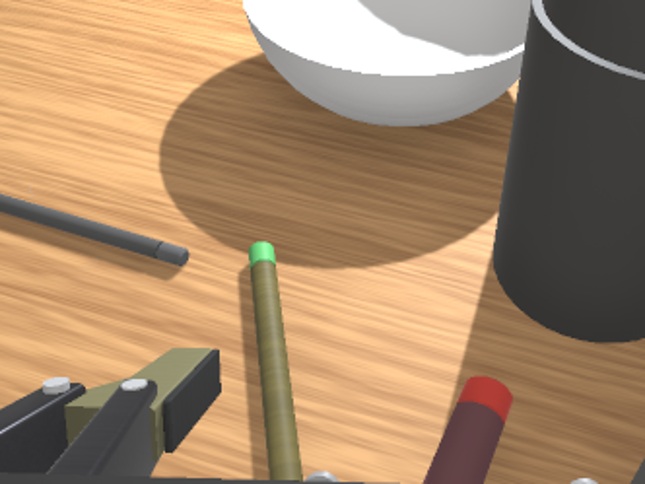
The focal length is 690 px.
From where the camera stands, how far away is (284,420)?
22.4cm

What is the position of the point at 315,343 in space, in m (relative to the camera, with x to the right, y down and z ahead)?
(-0.002, 0.036, 0.255)

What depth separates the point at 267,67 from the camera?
0.38 meters

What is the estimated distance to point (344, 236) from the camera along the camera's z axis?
0.29 metres

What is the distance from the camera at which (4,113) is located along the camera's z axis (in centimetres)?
36.3

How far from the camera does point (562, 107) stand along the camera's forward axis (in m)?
0.19

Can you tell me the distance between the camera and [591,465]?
21.3cm

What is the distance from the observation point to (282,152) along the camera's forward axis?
331mm

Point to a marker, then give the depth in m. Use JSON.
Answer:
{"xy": [471, 434], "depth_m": 0.207}

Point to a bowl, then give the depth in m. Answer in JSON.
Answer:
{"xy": [393, 22], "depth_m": 0.389}

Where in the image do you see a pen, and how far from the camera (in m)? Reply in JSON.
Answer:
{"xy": [274, 366], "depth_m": 0.238}

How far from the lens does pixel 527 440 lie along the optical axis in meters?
0.22
